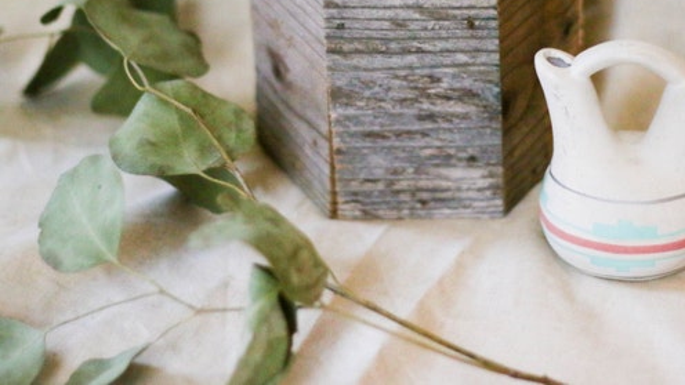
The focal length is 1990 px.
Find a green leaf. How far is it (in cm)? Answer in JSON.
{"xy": [180, 131], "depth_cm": 88.1}
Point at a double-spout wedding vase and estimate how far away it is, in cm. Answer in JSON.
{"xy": [627, 170], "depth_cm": 84.6}
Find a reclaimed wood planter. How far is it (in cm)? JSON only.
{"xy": [405, 58], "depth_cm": 86.2}
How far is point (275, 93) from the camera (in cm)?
93.3
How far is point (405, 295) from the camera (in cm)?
86.8
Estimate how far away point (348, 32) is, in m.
0.857
